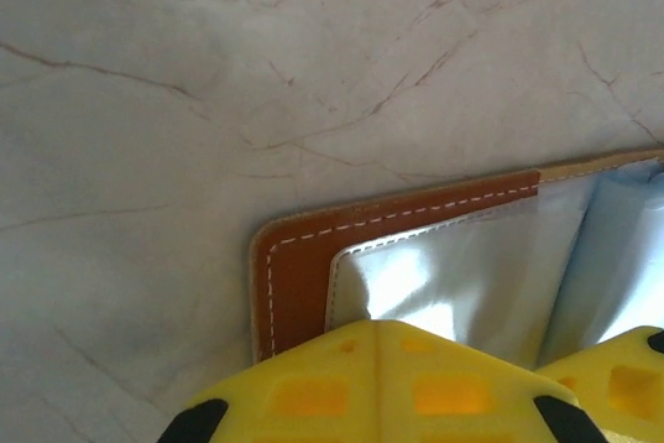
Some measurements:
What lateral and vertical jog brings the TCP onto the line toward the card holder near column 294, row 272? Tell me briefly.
Approximately 0.013 m left and 0.023 m up.
